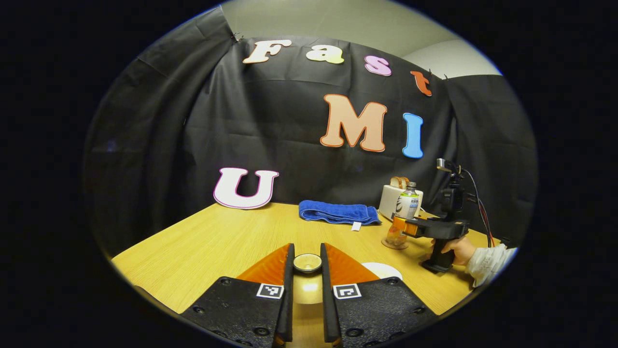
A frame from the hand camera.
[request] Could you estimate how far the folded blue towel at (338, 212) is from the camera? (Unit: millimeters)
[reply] Approximately 613 millimeters.
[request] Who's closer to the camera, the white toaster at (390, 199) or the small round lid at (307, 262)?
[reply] The small round lid.
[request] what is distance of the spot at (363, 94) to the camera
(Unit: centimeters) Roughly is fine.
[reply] Approximately 72 centimeters.
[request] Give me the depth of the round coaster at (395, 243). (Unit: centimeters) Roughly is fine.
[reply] Approximately 37 centimeters.
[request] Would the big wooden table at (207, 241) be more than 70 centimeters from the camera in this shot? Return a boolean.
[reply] False
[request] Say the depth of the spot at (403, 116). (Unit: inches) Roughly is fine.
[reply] Approximately 29 inches.
